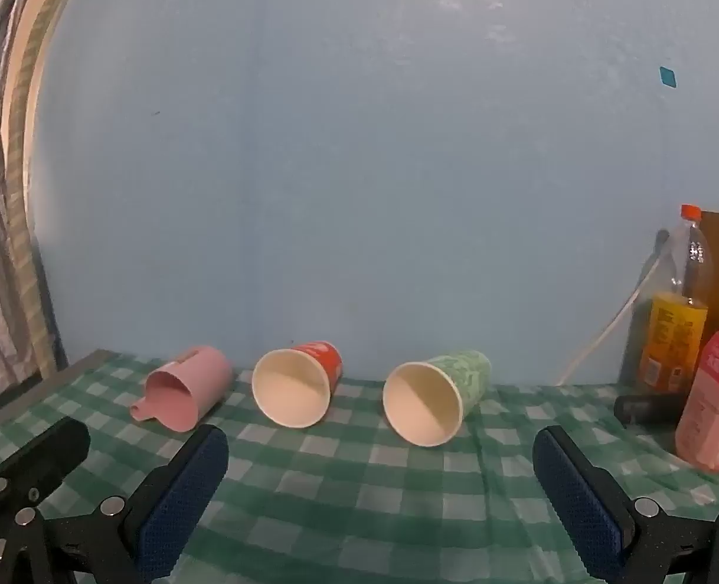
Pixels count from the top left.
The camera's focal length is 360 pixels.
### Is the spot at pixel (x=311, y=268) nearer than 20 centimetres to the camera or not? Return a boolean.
False

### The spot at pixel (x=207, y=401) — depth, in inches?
The spot at pixel (x=207, y=401) sits about 14.0 inches away.

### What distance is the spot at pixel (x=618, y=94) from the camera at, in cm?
About 33.8 centimetres.

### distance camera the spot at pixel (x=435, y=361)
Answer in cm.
The spot at pixel (x=435, y=361) sits about 33.8 centimetres away.

